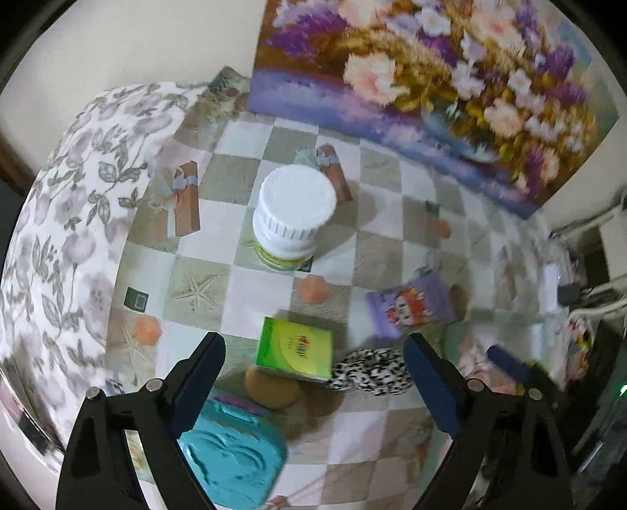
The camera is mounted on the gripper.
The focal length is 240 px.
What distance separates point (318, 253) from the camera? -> around 9.8 inches
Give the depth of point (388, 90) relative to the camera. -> around 9.1 inches
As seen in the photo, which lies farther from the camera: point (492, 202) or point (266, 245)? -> point (492, 202)
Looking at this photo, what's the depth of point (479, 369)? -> around 8.8 inches
